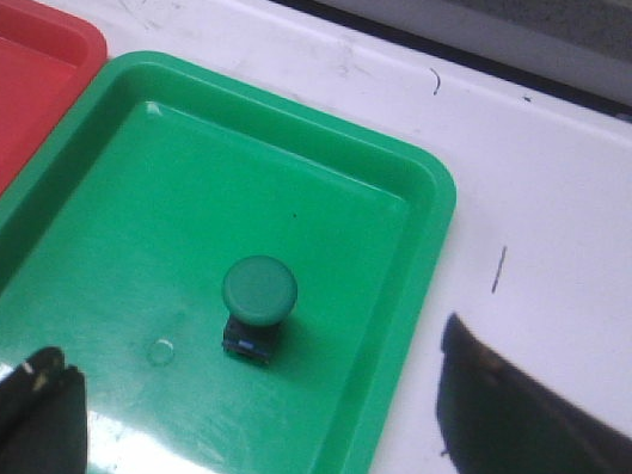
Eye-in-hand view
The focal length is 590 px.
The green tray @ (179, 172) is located 31.1 cm from the end effector's fingertips.
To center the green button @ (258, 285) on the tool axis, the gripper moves 0.2 cm to the right and 6.1 cm down.
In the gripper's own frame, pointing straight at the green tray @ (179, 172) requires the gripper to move down.
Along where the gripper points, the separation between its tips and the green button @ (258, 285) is 16.7 cm.
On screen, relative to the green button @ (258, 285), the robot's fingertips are lower.
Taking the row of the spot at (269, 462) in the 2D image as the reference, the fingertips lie above it.
